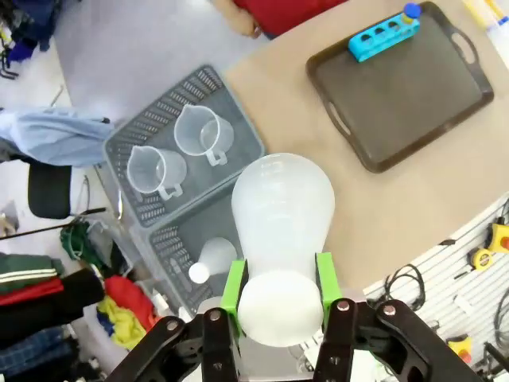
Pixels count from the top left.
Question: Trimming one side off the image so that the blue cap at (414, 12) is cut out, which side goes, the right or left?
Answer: right

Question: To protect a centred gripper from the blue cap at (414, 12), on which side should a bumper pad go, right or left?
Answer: right

